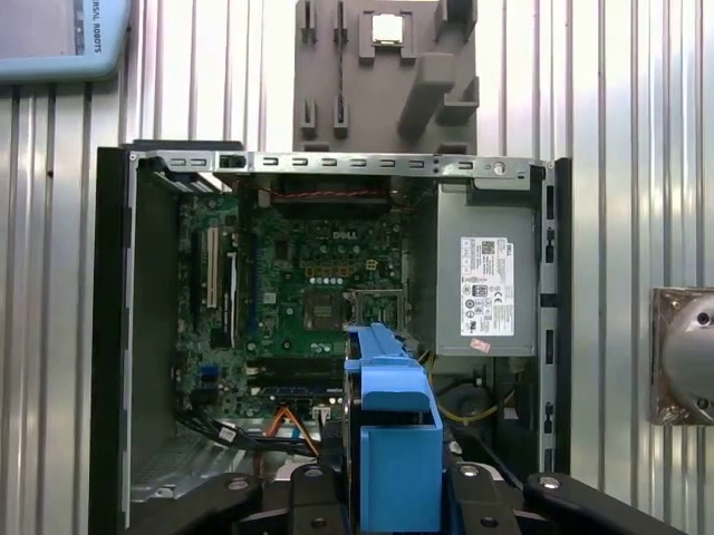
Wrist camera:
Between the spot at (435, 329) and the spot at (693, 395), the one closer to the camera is the spot at (435, 329).
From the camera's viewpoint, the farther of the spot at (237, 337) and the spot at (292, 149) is the spot at (292, 149).
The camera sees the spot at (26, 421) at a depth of 48.9 cm.
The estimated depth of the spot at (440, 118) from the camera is 49.6 cm.
